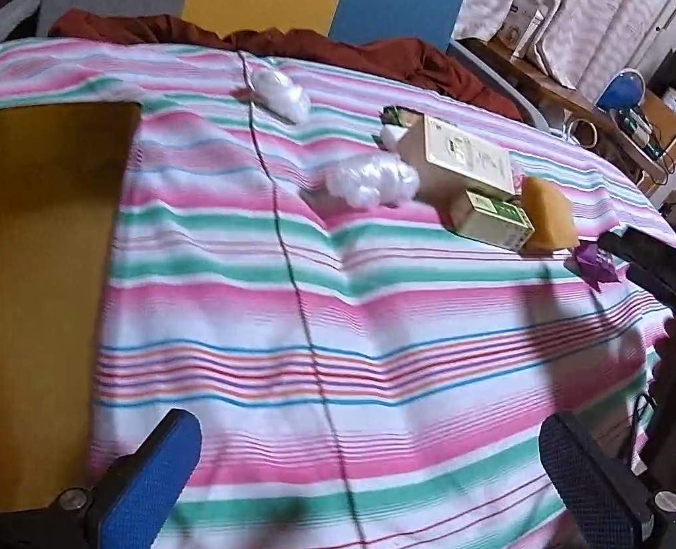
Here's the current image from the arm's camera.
What's the camera depth reading for the spot at (604, 321)? I need it in metres. No need to be exact. 0.33
What's the depth of the spot at (384, 354) in this frame? I need it in metres. No need to be exact. 0.23
Say the depth of the spot at (624, 511). I need it in metres. No need to be exact. 0.06
The spot at (280, 170) is how far from the camera? I need it in metres. No need to be exact. 0.31
Distance of the spot at (643, 418) from the lens? I need it in metres. No need to be exact. 0.26
